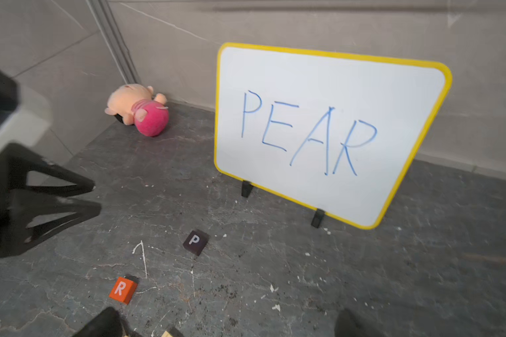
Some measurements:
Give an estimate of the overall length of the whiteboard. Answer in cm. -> 30.2 centimeters
